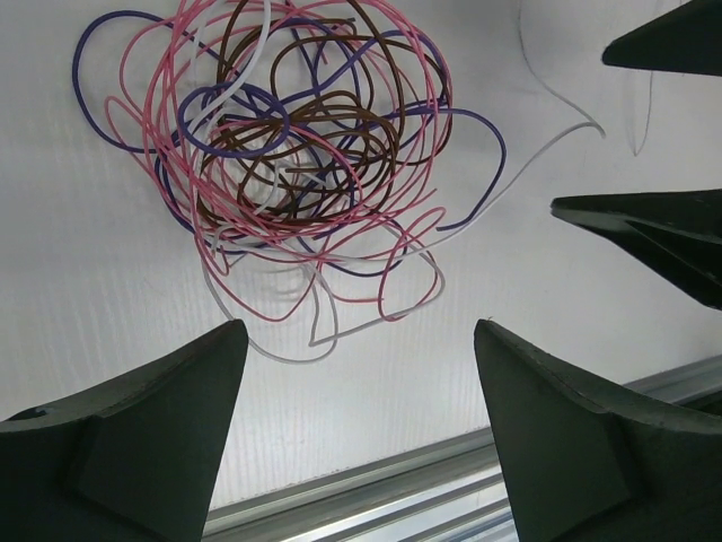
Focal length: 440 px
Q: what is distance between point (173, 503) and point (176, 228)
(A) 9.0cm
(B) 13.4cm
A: B
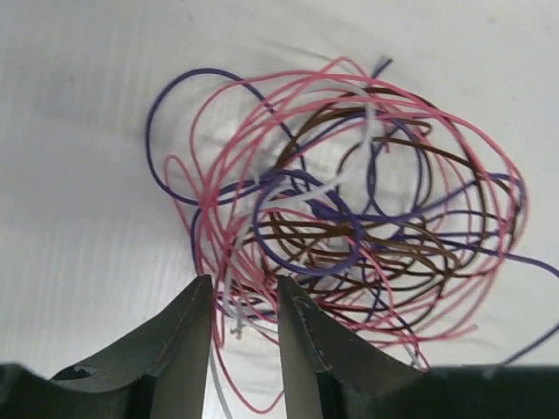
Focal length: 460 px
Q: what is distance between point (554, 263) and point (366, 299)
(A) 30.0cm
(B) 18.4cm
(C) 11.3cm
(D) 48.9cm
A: C
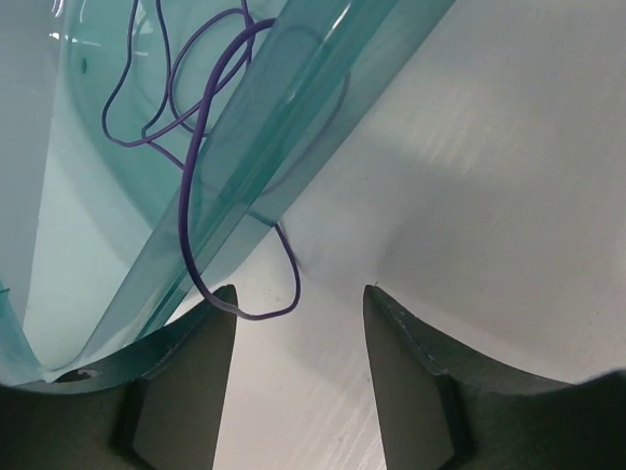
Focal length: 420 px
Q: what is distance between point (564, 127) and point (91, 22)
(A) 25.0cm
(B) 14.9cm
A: A
